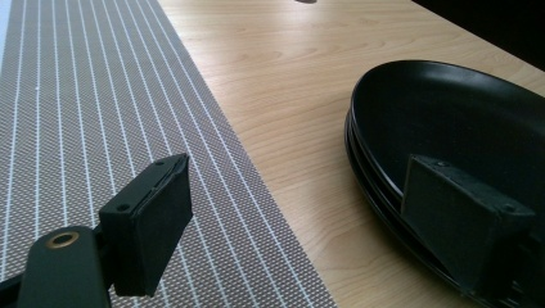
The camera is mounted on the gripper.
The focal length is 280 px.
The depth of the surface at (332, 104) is 26.6 cm.
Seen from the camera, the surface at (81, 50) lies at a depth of 26.0 cm.
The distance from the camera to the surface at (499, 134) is 23.1 cm.
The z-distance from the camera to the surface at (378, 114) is 21.1 cm.
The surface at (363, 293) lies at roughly 15.3 cm from the camera.
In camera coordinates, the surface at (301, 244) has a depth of 16.6 cm.
